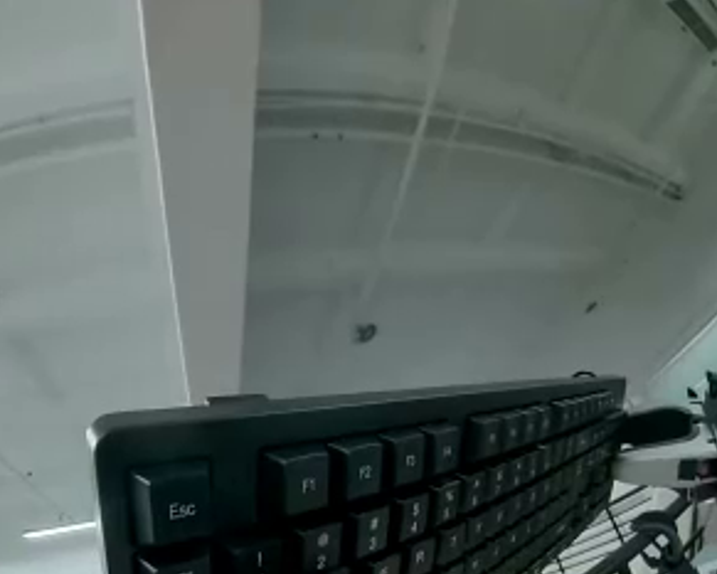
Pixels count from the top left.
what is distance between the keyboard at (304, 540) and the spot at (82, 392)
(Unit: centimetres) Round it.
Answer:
The distance is about 375 centimetres.
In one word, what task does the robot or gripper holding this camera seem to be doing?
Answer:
Handling
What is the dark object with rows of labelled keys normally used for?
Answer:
It is normally used for typing text and commands into a computer.
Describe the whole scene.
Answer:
A black computer keyboard is tilted across the lower part of the view, with its Esc and function keys closest to the camera. Behind it is a pale, greyish surface with scuffs and dark marks, crossed by a lighter vertical strip on the left. Some dark and pale equipment and thin wires or bars are visible at the lower right.
